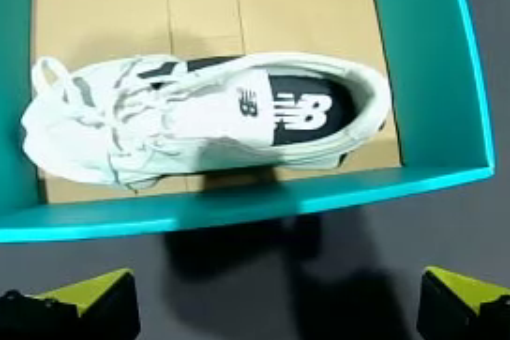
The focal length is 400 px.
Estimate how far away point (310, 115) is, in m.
0.323
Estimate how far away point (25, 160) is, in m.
0.300
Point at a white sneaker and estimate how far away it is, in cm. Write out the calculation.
Pixel: (130, 123)
Edges: (204, 61), (207, 170)
Size in the image = √((207 - 204)² + (170 - 61)²) = 109 px
Real size ≈ 7.4 cm
Depth = focal length × real size / size in the image = 400 × 7.4 / 109 = 27.2 cm
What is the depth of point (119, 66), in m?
0.286
